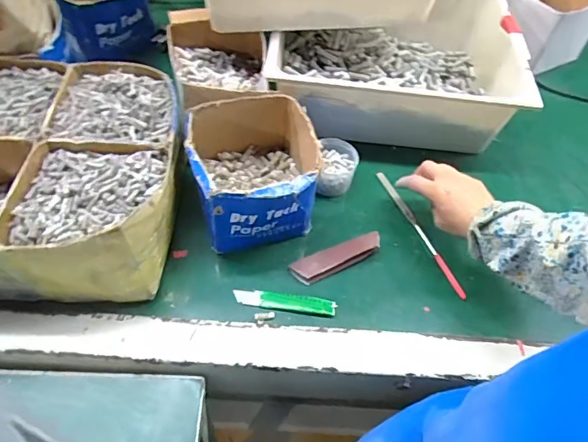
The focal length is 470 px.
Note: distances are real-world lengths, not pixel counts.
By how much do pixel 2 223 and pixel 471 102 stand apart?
55.1 cm

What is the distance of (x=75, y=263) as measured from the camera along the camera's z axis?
45.3 centimetres

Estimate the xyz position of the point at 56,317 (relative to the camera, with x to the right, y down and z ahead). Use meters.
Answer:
(-0.256, 0.104, 0.511)

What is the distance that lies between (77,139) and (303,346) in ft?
1.084

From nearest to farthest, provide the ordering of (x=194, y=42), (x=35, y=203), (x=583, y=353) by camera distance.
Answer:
(x=583, y=353)
(x=35, y=203)
(x=194, y=42)

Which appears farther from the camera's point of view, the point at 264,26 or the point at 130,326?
the point at 264,26

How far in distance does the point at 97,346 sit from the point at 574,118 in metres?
0.778

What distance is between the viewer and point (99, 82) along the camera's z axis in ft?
1.924

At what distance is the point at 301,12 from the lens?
0.643 metres

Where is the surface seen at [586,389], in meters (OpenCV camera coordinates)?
(0.119, 0.068, 0.192)

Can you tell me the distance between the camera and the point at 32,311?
20.25 inches

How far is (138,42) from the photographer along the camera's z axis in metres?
0.774

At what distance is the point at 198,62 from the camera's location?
2.185ft

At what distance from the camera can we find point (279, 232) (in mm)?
571

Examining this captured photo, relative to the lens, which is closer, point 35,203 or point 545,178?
point 35,203

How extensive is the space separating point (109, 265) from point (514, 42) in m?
0.625

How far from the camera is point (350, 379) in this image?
50.4 cm

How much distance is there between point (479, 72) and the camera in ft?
2.565

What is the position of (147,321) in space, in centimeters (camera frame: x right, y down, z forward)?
(-15.9, 10.8, 51.3)

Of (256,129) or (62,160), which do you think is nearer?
(62,160)

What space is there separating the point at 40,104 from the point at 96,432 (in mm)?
366

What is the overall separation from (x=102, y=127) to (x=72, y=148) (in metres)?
0.040

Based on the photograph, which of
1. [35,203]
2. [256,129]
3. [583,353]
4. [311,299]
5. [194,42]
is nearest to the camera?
[583,353]
